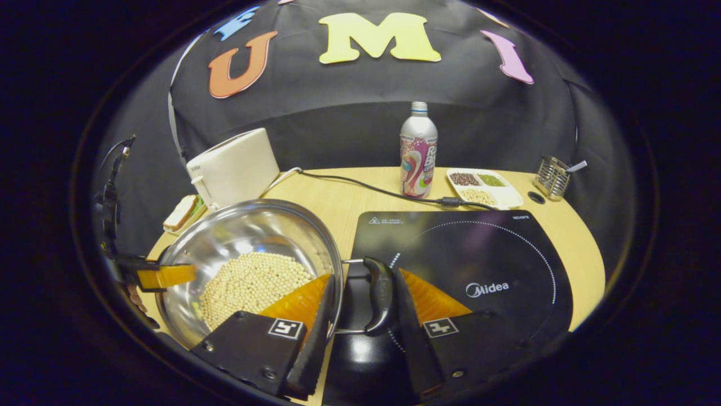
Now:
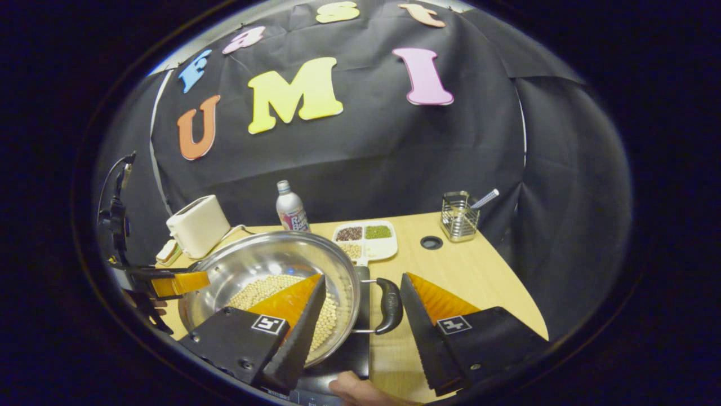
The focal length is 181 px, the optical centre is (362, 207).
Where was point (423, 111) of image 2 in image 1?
[512, 83]
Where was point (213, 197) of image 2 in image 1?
[260, 131]
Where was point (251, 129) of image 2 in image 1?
[323, 59]
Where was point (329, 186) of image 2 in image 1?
hidden
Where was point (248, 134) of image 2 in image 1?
[318, 64]
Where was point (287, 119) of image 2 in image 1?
[375, 54]
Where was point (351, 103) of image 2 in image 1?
[448, 56]
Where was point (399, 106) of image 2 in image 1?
[494, 72]
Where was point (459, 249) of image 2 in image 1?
[556, 207]
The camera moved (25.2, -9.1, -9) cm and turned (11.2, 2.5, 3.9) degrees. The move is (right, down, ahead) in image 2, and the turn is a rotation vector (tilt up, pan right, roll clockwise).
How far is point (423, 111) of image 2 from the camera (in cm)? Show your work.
In image 1: (512, 83)
Lens distortion: too large to triangulate
Depth ≈ 49.0 cm
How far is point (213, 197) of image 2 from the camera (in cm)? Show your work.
In image 1: (260, 131)
Lens distortion: too large to triangulate
Depth ≈ 49.2 cm
